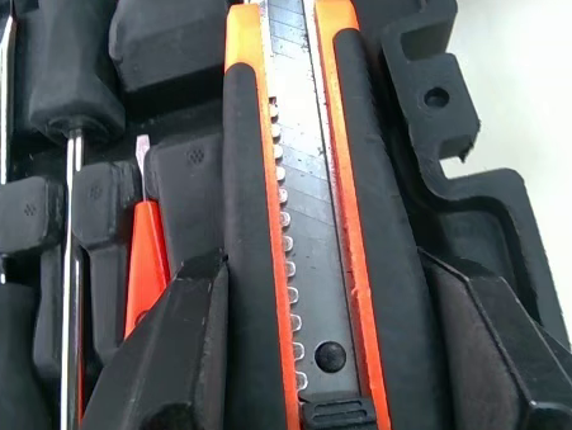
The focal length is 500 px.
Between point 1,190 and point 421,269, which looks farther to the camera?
point 1,190

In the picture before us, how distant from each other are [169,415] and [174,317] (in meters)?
0.017

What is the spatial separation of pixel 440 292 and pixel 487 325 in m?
0.015

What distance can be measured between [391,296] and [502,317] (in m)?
0.018

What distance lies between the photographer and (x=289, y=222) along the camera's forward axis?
0.296 feet

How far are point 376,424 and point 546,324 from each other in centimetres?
3.8

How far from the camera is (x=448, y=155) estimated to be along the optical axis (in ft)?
0.339

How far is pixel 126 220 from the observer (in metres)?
0.114

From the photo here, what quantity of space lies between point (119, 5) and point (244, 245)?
84 millimetres

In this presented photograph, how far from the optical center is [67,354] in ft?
0.350

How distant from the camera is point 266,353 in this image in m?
0.077

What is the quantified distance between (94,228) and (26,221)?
0.019 meters

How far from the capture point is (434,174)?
10.0 cm

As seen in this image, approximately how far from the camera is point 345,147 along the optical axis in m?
0.090

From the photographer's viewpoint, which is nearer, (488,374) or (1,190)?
(488,374)

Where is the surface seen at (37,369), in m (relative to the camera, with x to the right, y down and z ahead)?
(-0.055, 0.035, 0.109)

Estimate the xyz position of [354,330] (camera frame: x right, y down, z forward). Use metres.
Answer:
(0.011, 0.019, 0.080)

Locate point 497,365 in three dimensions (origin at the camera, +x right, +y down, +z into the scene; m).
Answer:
(0.027, 0.019, 0.062)

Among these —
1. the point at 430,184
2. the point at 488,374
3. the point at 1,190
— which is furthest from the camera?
the point at 1,190

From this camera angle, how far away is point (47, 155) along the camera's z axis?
0.445 feet

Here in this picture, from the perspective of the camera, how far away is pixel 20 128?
0.447 feet

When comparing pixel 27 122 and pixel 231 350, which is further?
pixel 27 122

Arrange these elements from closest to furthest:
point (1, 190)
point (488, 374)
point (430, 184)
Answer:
point (488, 374) < point (430, 184) < point (1, 190)
